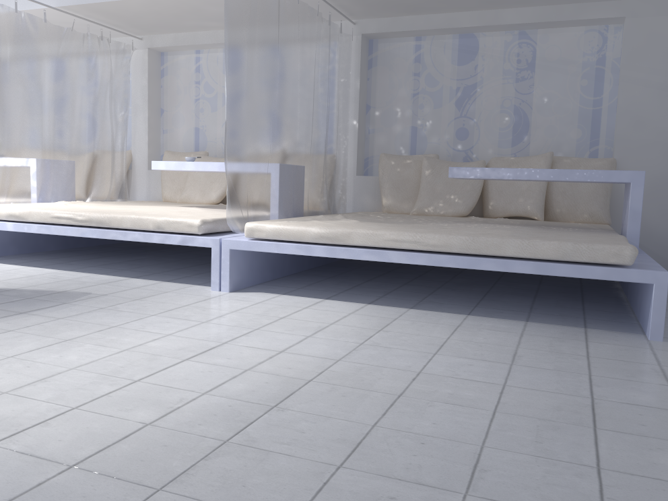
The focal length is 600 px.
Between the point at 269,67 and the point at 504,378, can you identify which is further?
the point at 269,67

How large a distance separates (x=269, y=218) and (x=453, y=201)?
5.00 feet

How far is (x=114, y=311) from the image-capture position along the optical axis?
2774 millimetres

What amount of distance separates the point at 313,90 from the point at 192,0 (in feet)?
4.12

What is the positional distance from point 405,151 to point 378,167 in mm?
275

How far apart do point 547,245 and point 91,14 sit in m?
4.37

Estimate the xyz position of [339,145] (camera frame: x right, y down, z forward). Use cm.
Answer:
(4, -86, 490)

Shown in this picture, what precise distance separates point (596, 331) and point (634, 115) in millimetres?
2314

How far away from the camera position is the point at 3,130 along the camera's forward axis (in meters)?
4.47

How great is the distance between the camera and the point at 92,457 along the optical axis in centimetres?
133

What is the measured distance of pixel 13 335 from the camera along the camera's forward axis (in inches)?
91.0

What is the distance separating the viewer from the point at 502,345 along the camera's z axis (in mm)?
2402

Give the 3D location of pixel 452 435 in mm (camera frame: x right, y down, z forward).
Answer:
(301, 468, 1515)

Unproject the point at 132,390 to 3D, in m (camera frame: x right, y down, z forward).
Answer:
(-0.59, 0.41, 1.76)

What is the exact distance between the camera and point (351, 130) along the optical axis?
511cm

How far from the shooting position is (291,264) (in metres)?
4.07

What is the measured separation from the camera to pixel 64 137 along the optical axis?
5050 mm

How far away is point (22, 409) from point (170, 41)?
4.83 metres

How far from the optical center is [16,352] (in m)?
2.08

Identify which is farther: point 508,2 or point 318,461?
point 508,2

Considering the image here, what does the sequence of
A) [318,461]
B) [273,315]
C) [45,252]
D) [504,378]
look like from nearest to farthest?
1. [318,461]
2. [504,378]
3. [273,315]
4. [45,252]

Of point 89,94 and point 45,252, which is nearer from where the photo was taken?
point 45,252

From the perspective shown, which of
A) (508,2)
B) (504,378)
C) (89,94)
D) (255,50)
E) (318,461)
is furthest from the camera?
(89,94)
